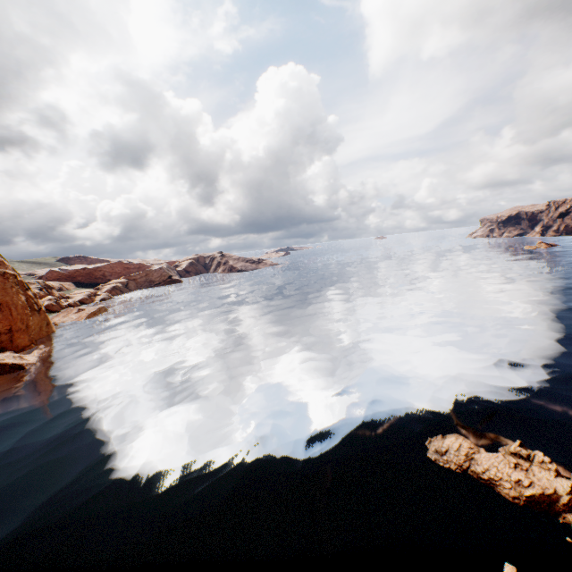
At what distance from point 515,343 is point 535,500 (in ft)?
63.3

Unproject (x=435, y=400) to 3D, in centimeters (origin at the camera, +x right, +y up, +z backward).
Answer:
(1041, -799, -1989)

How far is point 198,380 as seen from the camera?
90.3 ft

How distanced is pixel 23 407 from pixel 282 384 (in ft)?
79.2

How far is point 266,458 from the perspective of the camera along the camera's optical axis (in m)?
16.5

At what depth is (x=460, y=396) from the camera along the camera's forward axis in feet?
65.8

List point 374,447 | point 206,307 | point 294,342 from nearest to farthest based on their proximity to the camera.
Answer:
1. point 374,447
2. point 294,342
3. point 206,307

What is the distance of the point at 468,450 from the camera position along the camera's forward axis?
14.5 m

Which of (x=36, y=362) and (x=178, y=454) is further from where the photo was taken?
(x=36, y=362)

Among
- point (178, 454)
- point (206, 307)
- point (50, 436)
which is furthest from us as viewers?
point (206, 307)

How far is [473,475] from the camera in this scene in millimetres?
13773

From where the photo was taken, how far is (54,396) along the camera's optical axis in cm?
2783

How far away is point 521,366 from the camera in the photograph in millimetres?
22906

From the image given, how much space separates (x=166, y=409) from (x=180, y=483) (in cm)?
847

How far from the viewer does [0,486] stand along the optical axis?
1683 centimetres

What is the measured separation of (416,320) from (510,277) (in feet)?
106

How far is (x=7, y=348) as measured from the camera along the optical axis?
42.9 metres

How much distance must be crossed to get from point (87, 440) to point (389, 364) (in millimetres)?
24490

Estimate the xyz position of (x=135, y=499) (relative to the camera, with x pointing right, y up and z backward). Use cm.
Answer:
(-778, -1101, -1477)

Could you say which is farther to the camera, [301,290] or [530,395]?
[301,290]

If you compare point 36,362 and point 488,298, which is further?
point 488,298

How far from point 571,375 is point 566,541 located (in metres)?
14.9

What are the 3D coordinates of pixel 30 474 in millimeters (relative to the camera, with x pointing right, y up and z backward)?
(-15683, -11563, -17578)
